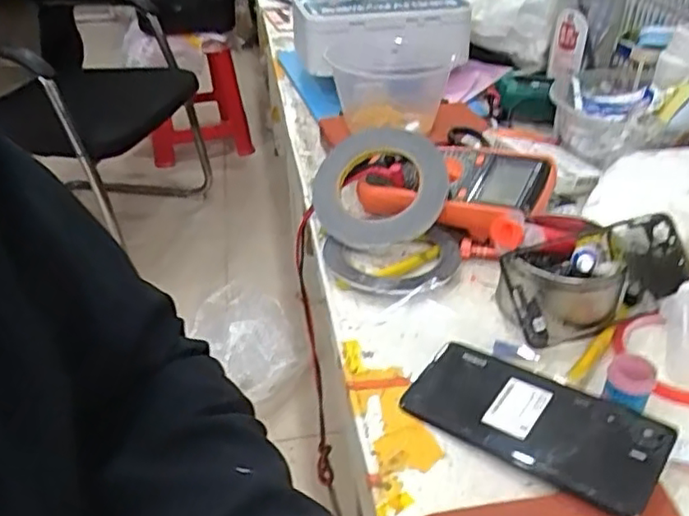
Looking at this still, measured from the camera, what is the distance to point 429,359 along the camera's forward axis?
0.482 metres

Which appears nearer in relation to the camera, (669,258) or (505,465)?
(505,465)

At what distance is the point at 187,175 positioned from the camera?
7.969ft

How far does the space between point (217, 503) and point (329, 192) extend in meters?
0.406

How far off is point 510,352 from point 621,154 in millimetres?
298

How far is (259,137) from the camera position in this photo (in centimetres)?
273.7

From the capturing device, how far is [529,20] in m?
0.898

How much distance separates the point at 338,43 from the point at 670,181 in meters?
0.477

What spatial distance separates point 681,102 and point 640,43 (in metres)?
0.152

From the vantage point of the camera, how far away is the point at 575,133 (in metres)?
0.705

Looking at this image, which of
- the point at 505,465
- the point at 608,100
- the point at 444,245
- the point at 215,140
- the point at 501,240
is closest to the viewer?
the point at 505,465

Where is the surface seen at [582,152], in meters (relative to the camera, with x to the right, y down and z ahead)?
(0.262, -0.115, 0.701)

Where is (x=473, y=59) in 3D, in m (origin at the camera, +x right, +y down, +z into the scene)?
(0.194, -0.298, 0.970)

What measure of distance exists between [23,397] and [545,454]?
298 mm

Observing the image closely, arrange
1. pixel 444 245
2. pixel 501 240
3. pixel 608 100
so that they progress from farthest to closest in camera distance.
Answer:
pixel 608 100
pixel 444 245
pixel 501 240

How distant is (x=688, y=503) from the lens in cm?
37.5

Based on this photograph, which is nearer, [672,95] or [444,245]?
[444,245]

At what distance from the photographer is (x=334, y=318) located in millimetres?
527

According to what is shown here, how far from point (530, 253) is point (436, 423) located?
169 mm

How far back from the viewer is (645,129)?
65.7cm

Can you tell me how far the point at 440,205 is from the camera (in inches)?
23.00

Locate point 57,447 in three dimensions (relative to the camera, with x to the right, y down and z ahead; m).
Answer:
(-0.106, 0.070, 0.242)

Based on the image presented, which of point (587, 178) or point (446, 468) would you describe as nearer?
point (446, 468)
